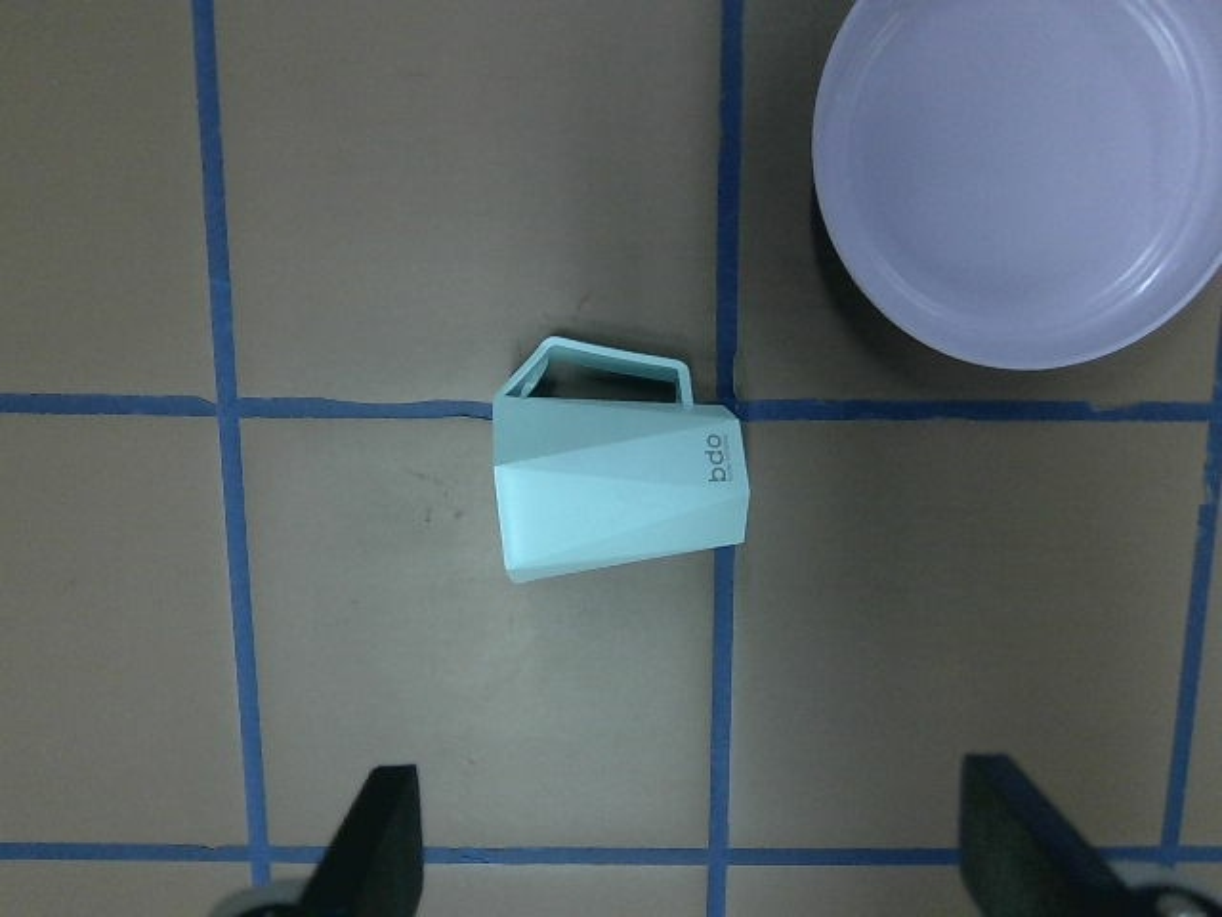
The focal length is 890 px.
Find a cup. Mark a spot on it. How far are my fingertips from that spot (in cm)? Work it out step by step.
Where the fingertips would meet: at (684, 779), depth ≈ 16.0 cm
Cup: at (611, 505), depth ≈ 36.7 cm
Forward = object depth - fingertip depth = 36.7 - 16.0 = 20.7 cm
Right of the fingertips ≈ -1.4 cm
Down from the fingertips ≈ -4.0 cm
Total distance = sqrt(forward^2 + right^2 + down^2) = sqrt(20.7^2 + (-1.4)^2 + (-4.0)^2) = 21.1 cm
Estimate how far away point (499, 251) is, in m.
0.42
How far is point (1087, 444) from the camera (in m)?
0.43
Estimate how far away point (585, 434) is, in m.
0.37
